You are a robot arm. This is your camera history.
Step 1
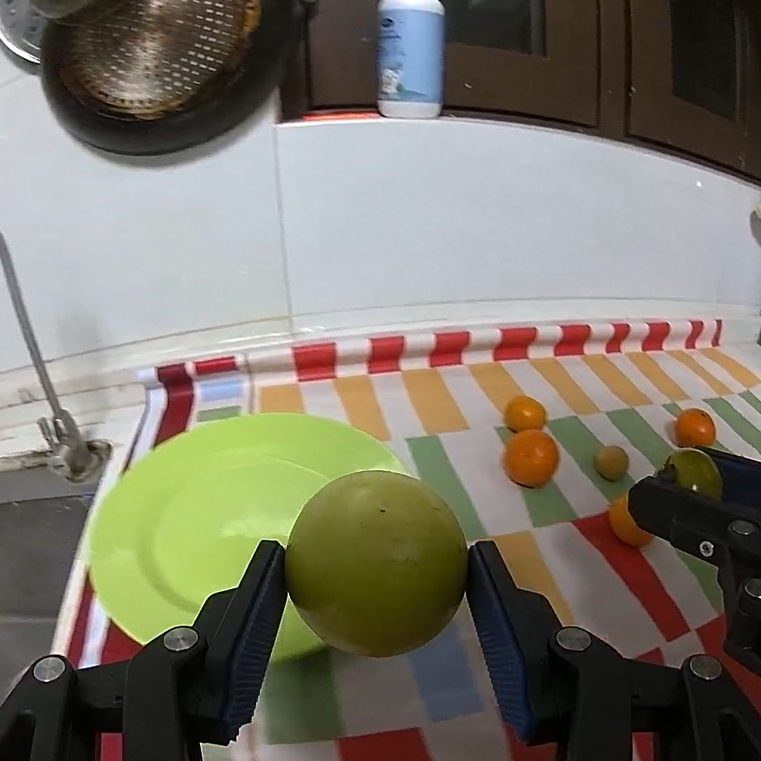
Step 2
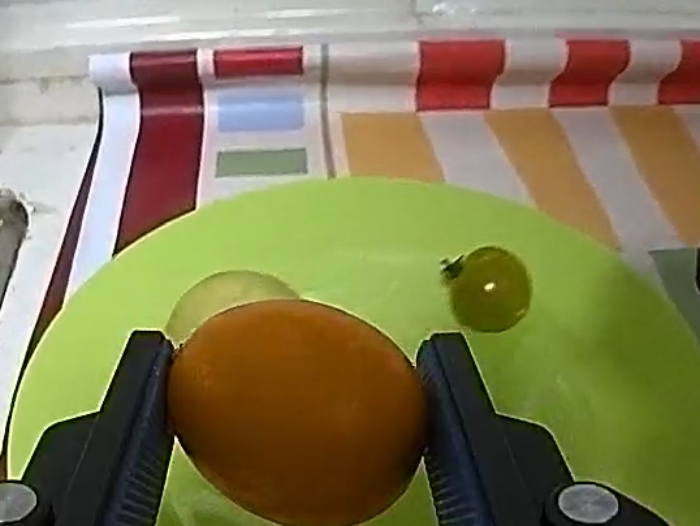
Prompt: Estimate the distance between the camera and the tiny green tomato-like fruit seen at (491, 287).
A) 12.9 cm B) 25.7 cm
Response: B

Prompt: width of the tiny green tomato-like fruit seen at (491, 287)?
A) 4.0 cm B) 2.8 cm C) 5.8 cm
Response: B

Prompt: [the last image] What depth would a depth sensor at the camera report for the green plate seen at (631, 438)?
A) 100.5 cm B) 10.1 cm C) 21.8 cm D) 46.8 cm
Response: C

